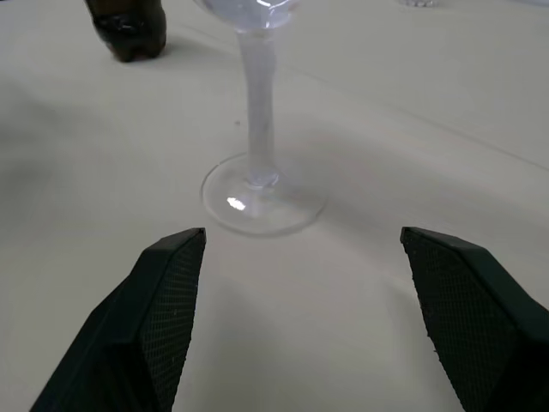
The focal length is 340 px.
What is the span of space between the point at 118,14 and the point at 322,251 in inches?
11.32

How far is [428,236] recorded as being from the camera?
0.09 m

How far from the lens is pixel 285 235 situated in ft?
0.56

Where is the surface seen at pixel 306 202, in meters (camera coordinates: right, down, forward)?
(0.020, -0.003, 0.188)

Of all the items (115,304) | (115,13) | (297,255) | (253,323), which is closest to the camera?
(115,304)

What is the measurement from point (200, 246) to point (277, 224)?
0.266ft

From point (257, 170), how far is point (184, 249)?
4.81 inches

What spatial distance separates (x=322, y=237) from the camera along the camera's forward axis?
6.61 inches

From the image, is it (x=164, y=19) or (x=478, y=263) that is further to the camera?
(x=164, y=19)

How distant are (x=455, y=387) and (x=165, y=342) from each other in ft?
0.20

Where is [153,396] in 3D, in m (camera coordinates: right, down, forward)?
(-0.022, 0.035, 0.063)

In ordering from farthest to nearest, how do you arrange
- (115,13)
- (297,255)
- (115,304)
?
(115,13)
(297,255)
(115,304)

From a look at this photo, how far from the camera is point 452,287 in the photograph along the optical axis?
75 millimetres

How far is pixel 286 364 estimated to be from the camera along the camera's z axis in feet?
0.34

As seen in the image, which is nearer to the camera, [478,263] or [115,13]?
[478,263]

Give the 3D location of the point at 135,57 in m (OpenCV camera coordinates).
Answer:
(-0.136, -0.153, 0.337)

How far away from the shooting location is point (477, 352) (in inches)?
2.60

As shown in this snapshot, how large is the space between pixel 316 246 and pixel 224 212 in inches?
2.12

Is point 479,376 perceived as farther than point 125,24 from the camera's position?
No

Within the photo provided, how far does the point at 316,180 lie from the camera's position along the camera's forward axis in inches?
7.88

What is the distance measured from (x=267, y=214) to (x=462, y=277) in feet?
0.39

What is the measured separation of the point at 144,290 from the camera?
0.06 meters

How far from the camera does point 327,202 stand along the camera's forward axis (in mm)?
187
